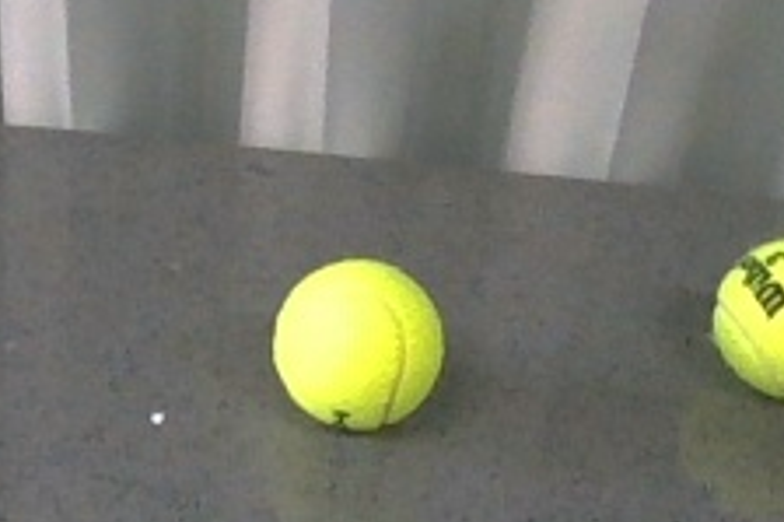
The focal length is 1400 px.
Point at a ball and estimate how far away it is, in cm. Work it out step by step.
Pixel: (358, 327)
Endpoints: (274, 345), (442, 345)
Apparent span = 442 - 274 = 168 px
True span: about 6.5 cm
Depth = focal length * true span / apparent span = 1400 * 6.5 / 168 = 54.2 cm
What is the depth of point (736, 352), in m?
0.580
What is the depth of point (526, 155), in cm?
74.9
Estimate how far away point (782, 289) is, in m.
0.565
